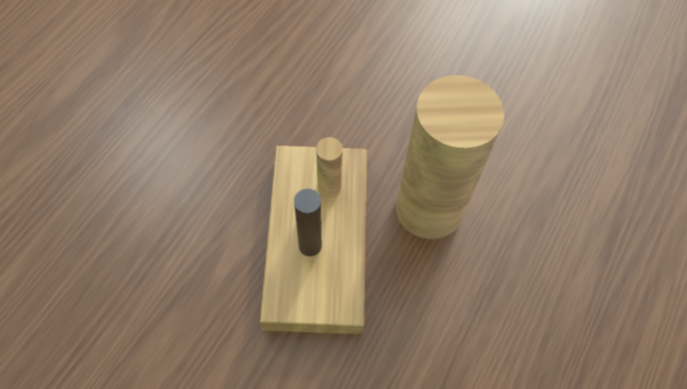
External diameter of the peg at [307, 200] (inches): 0.4 inches
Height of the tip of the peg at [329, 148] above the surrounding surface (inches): 1.4 inches
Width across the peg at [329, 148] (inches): 0.5 inches
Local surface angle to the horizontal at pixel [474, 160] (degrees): 90°
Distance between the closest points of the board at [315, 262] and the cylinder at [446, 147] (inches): 0.6 inches
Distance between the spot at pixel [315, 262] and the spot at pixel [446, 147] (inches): 3.5 inches
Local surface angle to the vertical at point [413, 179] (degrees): 0°
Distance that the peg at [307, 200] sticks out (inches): 1.8 inches
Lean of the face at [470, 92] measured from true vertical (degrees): 90°
